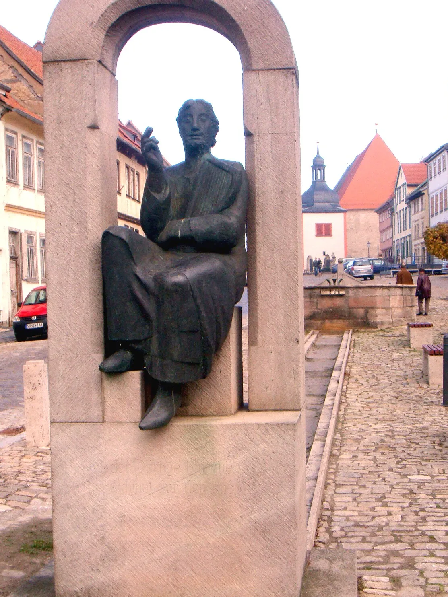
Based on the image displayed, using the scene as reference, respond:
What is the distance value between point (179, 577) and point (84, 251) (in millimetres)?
1690

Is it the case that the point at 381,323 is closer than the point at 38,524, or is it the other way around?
the point at 38,524

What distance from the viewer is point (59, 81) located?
14.6ft

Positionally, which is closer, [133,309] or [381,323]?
[133,309]

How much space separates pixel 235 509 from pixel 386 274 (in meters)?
57.6

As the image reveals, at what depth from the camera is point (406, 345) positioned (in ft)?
67.8

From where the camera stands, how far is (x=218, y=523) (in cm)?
419

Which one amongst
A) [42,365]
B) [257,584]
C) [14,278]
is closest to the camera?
[257,584]

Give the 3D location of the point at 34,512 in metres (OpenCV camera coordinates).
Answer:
(-1.50, 1.69, 6.76)

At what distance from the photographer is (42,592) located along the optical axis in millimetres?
4427

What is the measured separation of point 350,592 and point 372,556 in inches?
50.9

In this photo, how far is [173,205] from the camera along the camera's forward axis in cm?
453

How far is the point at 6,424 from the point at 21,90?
2837cm

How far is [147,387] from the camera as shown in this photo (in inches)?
171

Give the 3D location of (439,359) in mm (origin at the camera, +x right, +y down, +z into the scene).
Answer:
(3506, 986, 13990)

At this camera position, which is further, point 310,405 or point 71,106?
point 310,405

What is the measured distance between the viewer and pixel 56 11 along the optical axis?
14.8 ft

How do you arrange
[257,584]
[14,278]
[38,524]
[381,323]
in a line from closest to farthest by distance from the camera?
[257,584] → [38,524] → [381,323] → [14,278]

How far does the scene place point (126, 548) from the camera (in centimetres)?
425

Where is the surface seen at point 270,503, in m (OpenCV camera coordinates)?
(0.23, 1.00, 4.17)

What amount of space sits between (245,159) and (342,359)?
13.0 meters

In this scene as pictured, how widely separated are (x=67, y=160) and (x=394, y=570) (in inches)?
123

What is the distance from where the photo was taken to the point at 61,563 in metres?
4.29
